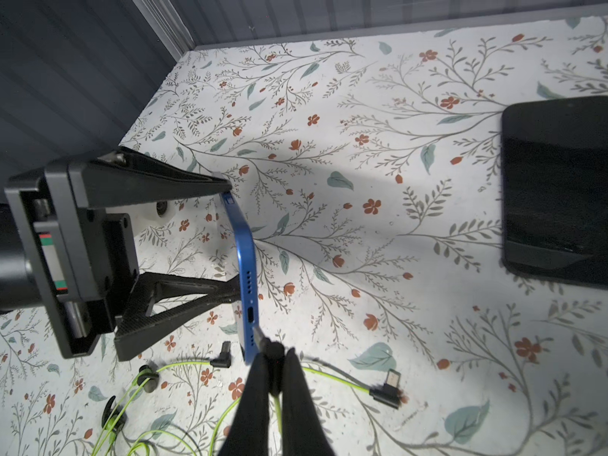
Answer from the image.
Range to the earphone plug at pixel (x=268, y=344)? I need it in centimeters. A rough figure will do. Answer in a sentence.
In camera coordinates, the earphone plug at pixel (x=268, y=344) has a depth of 9 centimeters.
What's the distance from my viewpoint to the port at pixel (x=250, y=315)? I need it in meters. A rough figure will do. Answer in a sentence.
The z-distance from the camera to the port at pixel (x=250, y=315) is 0.14 meters.
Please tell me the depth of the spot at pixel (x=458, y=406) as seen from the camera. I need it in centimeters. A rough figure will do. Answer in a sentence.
The spot at pixel (x=458, y=406) is at a depth of 18 centimeters.
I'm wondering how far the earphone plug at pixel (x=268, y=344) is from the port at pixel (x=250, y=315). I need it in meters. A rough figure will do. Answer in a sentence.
Measured in 3D, the distance from the port at pixel (x=250, y=315) to the earphone plug at pixel (x=268, y=344) is 0.05 meters.
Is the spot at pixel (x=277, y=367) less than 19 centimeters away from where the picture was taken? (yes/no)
Yes
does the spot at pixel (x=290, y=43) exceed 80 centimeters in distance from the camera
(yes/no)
No
